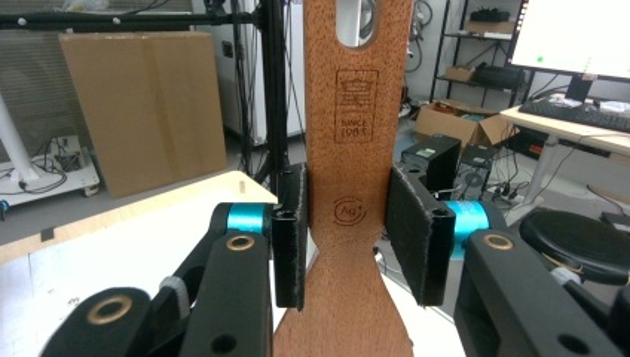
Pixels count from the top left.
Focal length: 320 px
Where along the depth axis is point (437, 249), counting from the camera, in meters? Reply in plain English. Point (437, 249) has a depth from the camera of 0.072 meters.
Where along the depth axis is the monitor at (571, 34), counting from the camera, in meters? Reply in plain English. The monitor at (571, 34) has a depth from the camera of 1.274 meters.
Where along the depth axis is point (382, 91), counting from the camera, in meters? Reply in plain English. Point (382, 91) has a depth from the camera of 0.086 meters.
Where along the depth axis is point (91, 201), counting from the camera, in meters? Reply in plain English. Point (91, 201) has a depth from the camera of 1.875 meters.
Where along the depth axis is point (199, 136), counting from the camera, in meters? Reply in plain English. Point (199, 136) has a depth from the camera of 2.079 meters.
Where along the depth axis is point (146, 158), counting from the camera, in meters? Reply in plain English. Point (146, 158) has a depth from the camera of 1.936 meters.
